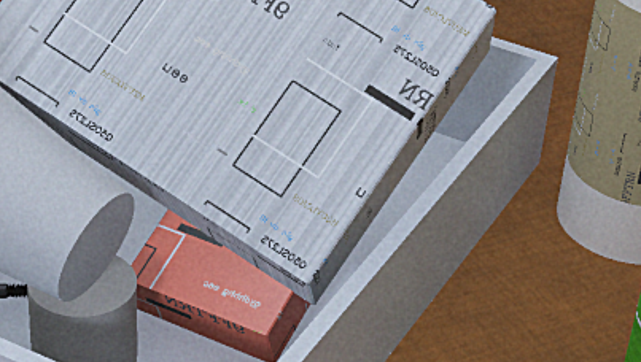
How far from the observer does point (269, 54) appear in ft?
2.556

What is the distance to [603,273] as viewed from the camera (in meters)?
0.905

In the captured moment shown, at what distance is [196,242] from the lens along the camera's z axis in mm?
833

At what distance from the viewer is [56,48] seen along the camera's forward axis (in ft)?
2.575

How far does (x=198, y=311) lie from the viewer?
81.4 centimetres

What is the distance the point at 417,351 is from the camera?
84.2cm

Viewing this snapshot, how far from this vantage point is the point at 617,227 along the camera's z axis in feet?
2.967
